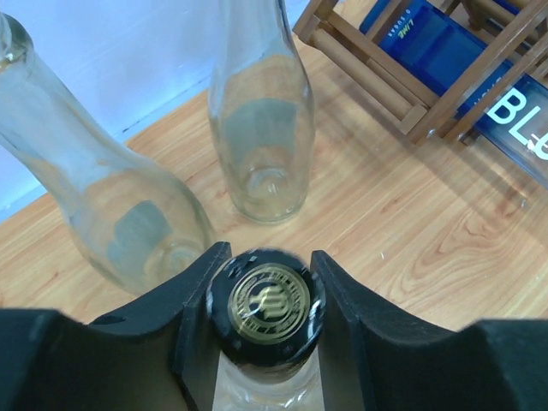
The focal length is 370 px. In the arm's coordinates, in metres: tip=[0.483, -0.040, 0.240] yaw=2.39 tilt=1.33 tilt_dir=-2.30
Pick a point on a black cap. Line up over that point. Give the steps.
Black cap: pixel (266, 294)
Where the gripper would land: (291, 331)
Error right in the picture ≈ 0.003 m
Error up in the picture ≈ -0.025 m, after correcting for the viewing angle (in raw pixels, the point is above the landing spot)
Picture right, in the arm's axes = (cos(yaw), sin(yaw)) = (cos(2.39), sin(2.39)) = (-0.731, 0.683)
Picture up, in the arm's axes = (-sin(yaw), cos(yaw)) = (-0.683, -0.731)
Move = error right × picture right + error up × picture up = 0.003 × (-0.731, 0.683) + (-0.025) × (-0.683, -0.731) = (0.015, 0.020) m
Target = tip + move = (0.483, -0.040) + (0.015, 0.020) = (0.498, -0.020) m
Distance to move = √(0.015² + 0.020²) = 0.025 m
Lined up before moving (within 0.02 m)? 0.025 ≥ 0.02, so no
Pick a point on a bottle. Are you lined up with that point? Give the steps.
Bottle: pixel (259, 94)
Where the gripper would land: (291, 331)
Error right in the picture ≈ -0.013 m
Error up in the picture ≈ 0.116 m
Picture right, in the arm's axes = (cos(yaw), sin(yaw)) = (cos(2.39), sin(2.39)) = (-0.731, 0.683)
Picture up, in the arm's axes = (-sin(yaw), cos(yaw)) = (-0.683, -0.731)
Move = error right × picture right + error up × picture up = -0.013 × (-0.731, 0.683) + 0.116 × (-0.683, -0.731) = (-0.070, -0.094) m
Target = tip + move = (0.483, -0.040) + (-0.070, -0.094) = (0.413, -0.134) m
Distance to move = √((-0.070)² + (-0.094)²) = 0.117 m
Lined up (within 0.02 m)? 0.117 ≥ 0.02, so no
